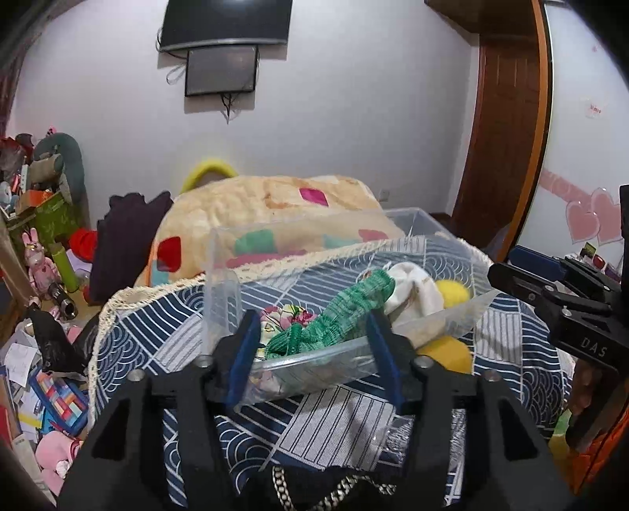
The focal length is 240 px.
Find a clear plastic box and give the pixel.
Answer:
[315,364]

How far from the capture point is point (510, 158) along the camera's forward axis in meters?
1.37

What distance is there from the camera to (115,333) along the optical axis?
0.19 meters

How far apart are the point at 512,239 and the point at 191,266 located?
150.0cm

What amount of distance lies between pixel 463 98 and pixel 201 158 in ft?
7.30

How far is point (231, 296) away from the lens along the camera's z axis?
0.774 feet

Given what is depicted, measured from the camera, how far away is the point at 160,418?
0.186 feet

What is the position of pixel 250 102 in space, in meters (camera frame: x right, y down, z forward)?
(-0.372, -0.876, 1.160)

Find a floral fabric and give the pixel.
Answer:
(291, 317)

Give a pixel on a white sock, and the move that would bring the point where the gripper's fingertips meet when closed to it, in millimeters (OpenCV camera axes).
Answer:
(413,289), offset (87, -4, 70)

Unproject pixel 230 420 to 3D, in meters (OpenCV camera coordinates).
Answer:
(-0.068, 0.133, 0.152)

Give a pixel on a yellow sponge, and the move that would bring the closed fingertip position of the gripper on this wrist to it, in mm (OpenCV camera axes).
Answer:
(448, 352), offset (103, 40, 24)

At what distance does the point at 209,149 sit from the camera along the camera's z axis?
1.23m

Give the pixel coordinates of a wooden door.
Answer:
(507, 130)

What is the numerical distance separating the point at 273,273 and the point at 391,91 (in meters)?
1.71

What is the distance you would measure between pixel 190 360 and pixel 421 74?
2.10m

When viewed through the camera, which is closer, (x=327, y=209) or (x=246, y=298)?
(x=246, y=298)

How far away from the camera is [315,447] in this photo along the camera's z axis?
139 millimetres

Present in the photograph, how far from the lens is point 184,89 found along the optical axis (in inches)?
38.10

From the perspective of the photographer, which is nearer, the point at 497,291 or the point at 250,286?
the point at 497,291

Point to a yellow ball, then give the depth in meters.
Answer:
(456,293), 0.206 meters

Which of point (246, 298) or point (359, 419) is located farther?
point (246, 298)

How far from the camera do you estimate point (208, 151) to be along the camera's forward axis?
123.8 centimetres
